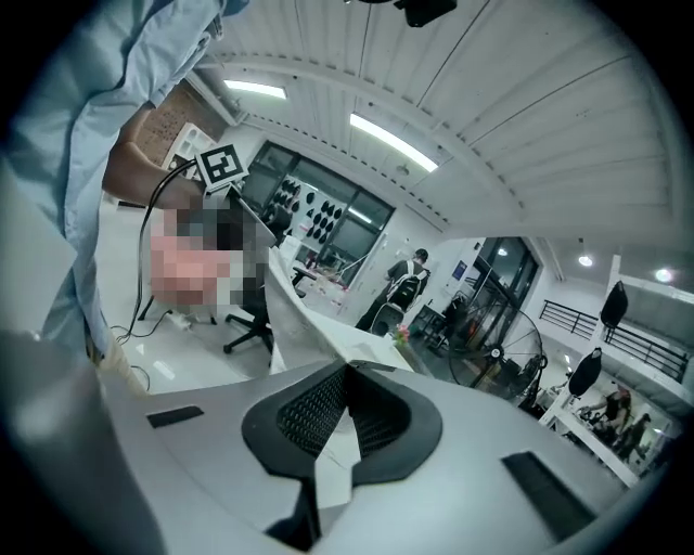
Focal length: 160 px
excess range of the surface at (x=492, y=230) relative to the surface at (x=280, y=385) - 2.01 metres
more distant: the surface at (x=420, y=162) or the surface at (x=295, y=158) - the surface at (x=295, y=158)
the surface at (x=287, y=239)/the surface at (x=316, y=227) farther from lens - the surface at (x=316, y=227)
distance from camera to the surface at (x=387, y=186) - 3.09 metres
